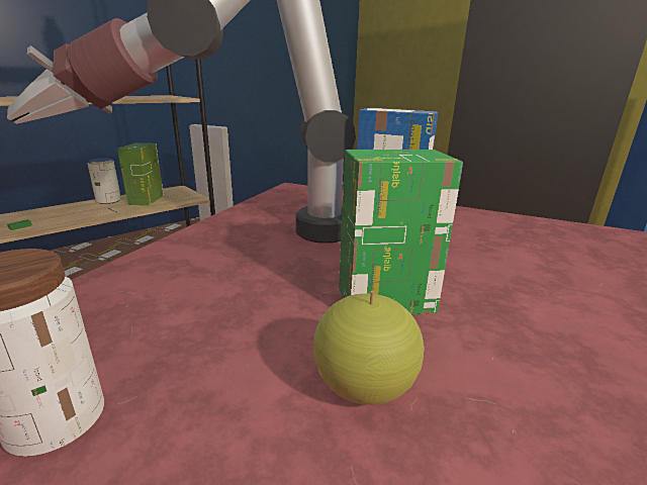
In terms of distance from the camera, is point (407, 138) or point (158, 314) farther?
point (407, 138)

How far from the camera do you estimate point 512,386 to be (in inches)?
12.19

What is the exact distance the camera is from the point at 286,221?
0.654 meters

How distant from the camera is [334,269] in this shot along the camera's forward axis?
49.4 centimetres

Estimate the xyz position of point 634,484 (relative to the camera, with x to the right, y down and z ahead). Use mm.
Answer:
(194, 151, 236)

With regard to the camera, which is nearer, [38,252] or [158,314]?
[38,252]

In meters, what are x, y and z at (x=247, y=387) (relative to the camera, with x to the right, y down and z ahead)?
(-0.061, 0.116, 0.302)

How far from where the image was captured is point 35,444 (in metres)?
0.235

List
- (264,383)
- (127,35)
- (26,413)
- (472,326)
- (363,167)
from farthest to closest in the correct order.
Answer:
(127,35), (472,326), (363,167), (264,383), (26,413)

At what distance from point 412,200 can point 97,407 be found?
299mm

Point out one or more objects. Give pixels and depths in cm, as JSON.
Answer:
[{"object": "box", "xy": [397, 224], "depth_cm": 35.7}]

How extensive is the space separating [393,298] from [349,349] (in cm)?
14.6

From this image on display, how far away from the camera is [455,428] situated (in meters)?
0.270

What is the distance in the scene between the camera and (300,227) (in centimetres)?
57.7

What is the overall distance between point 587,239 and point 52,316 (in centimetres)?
70.5

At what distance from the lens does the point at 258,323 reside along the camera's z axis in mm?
381

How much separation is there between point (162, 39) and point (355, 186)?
0.263m

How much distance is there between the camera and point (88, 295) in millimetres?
422
